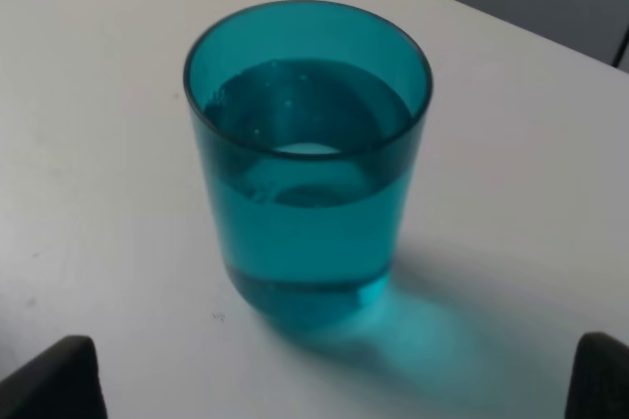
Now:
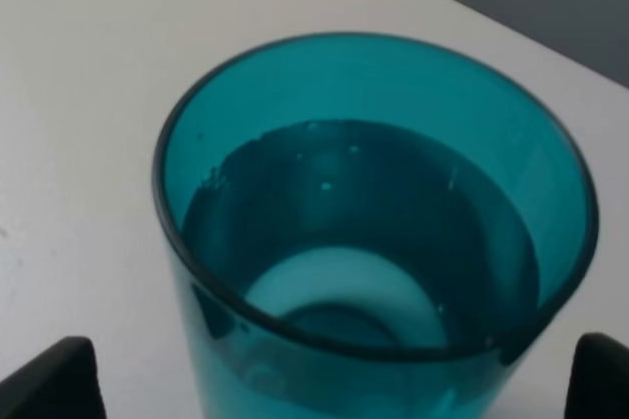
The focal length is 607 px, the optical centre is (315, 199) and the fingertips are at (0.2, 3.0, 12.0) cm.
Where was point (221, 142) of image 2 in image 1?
[218, 76]
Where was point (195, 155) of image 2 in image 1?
[203, 83]
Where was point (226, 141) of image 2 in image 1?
[221, 75]
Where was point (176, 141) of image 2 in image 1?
[193, 73]
